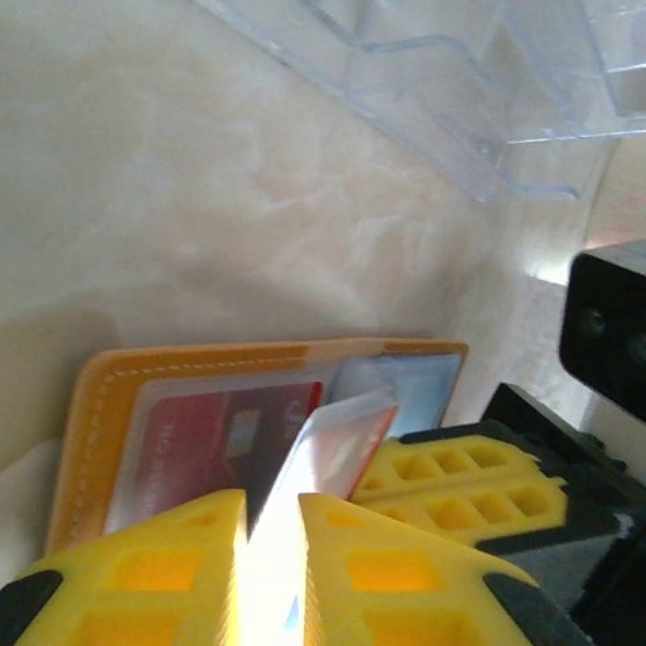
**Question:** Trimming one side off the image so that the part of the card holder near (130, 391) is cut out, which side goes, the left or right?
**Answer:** Left

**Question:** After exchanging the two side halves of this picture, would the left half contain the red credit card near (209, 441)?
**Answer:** No

